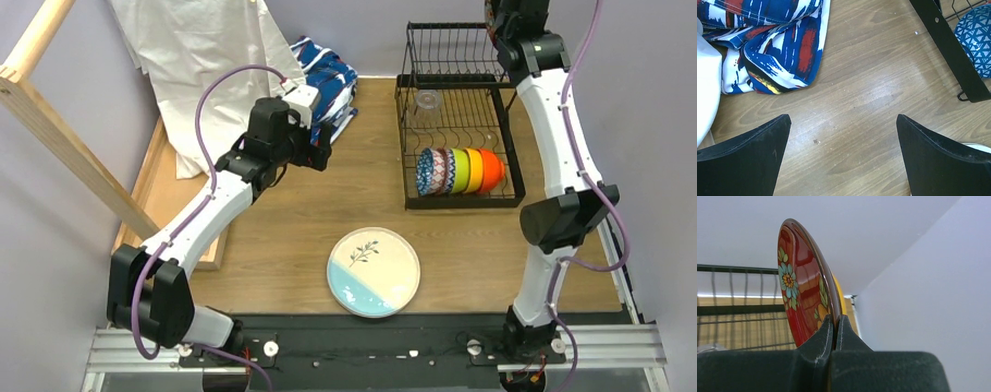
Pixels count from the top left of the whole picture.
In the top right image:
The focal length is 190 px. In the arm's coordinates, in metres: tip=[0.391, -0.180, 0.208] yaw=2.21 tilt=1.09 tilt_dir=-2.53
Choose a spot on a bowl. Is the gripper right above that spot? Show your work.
Bowl: pixel (983, 40)
Spot straight below the gripper: (840, 129)
Error right in the image: about 0.240 m
Error up in the image: about 0.147 m
Image right, in the arm's axes = (cos(yaw), sin(yaw)) = (cos(2.21), sin(2.21)) = (-0.597, 0.803)
Image up, in the arm's axes = (-sin(yaw), cos(yaw)) = (-0.803, -0.597)
Move = error right * image right + error up * image up = 0.240 * (-0.597, 0.803) + 0.147 * (-0.803, -0.597) = (-0.261, 0.105) m
Goal = tip + move = (0.391, -0.180) + (-0.261, 0.105) = (0.130, -0.075) m
Distance to move = sqrt((-0.261)^2 + 0.105^2) = 0.281 m
Lined up (within 0.02 m)? 0.281 >= 0.02, so no
